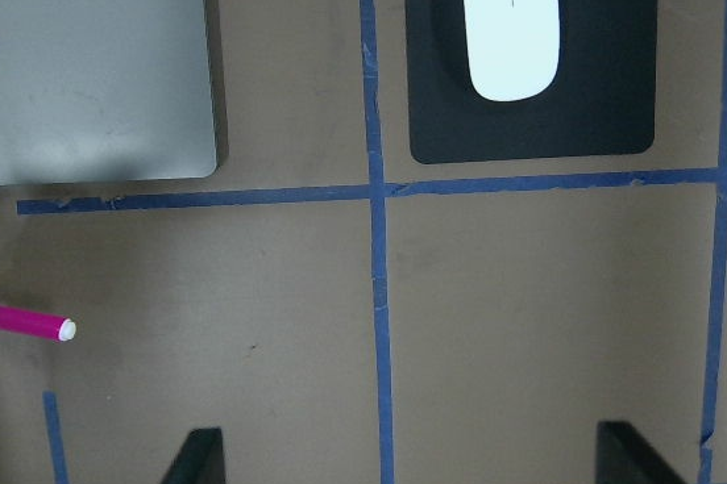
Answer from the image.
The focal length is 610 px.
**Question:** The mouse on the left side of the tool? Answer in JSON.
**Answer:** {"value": false}

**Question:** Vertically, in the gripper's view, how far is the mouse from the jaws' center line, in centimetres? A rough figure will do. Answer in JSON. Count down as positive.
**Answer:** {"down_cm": -16}

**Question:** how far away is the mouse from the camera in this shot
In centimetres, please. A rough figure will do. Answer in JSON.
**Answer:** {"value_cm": 38}

